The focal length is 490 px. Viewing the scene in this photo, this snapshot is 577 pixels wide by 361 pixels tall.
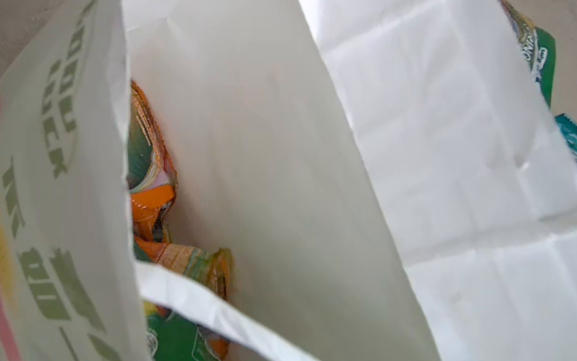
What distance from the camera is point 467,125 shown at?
0.577 ft

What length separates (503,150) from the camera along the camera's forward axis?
173 mm

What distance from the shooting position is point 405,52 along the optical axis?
17.6cm

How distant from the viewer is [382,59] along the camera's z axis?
17.7 centimetres

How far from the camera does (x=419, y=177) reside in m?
0.182

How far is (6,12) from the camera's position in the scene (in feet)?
1.067

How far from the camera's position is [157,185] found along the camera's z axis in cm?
31.3

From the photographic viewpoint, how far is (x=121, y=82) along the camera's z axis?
0.297ft

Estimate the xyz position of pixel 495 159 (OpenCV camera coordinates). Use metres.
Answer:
(0.060, -0.007, 0.174)

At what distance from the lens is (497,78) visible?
17.3cm
